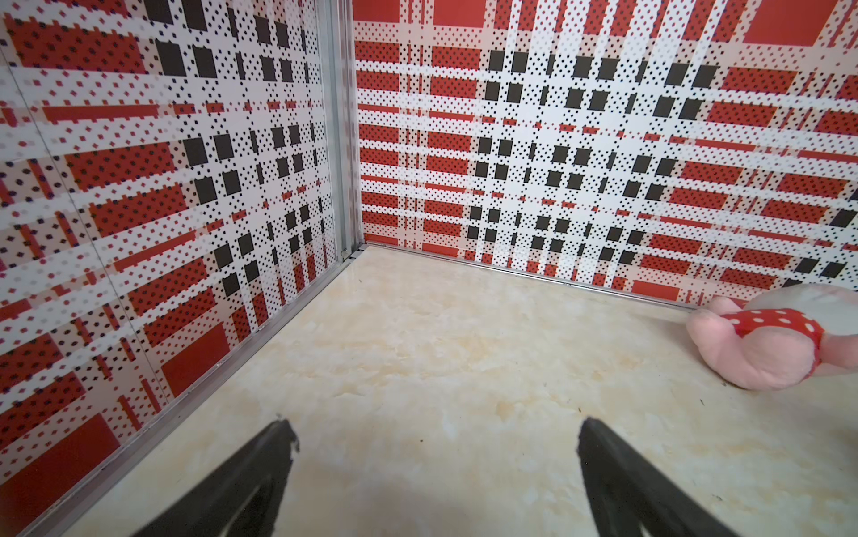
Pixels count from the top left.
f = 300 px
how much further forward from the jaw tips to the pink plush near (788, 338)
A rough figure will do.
14 centimeters
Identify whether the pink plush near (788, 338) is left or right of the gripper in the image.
right
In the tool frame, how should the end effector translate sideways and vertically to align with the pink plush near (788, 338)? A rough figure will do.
right: 31 centimeters / down: 8 centimeters
